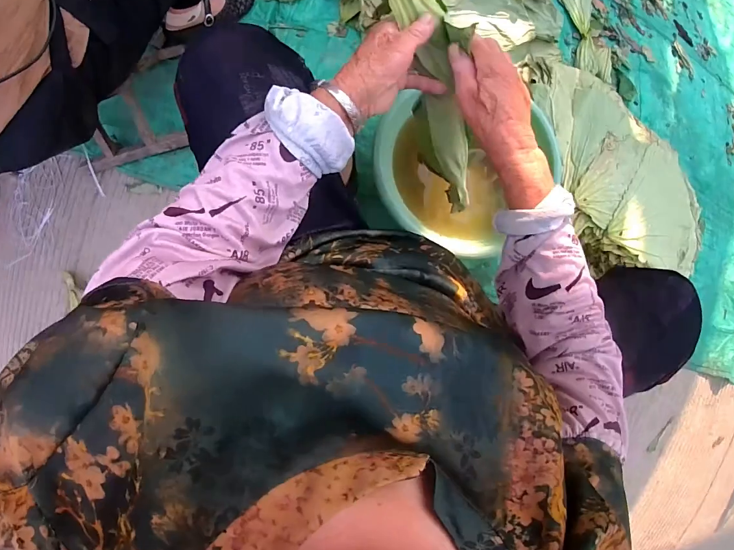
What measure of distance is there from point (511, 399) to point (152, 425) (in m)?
0.205

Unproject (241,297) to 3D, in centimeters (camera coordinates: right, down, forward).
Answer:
(-9.1, 1.7, 28.0)

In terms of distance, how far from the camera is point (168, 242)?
274mm

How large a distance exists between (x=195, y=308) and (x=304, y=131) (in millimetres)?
172

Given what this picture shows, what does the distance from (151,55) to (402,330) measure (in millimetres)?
770

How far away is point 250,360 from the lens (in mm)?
211

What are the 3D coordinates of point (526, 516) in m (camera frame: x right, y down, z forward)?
(0.098, 0.138, 0.185)

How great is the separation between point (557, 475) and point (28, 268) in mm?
1142

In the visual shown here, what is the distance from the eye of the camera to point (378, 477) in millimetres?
166

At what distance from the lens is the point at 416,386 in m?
0.243

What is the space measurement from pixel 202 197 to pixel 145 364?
183 mm

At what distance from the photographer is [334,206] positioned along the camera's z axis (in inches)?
16.58

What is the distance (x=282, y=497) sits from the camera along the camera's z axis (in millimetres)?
156

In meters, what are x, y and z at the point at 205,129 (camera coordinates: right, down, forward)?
(-0.150, -0.139, 0.338)

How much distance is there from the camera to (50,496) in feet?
0.335

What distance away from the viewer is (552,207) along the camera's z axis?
31.2cm

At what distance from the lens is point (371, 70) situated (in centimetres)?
30.4
